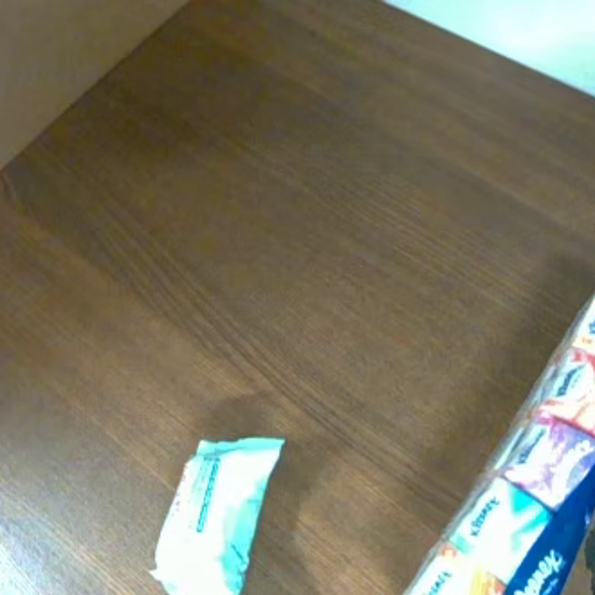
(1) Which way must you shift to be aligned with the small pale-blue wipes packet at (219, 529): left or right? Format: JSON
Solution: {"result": "left"}
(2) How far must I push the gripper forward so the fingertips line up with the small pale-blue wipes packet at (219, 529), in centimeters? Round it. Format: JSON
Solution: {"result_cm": 22}
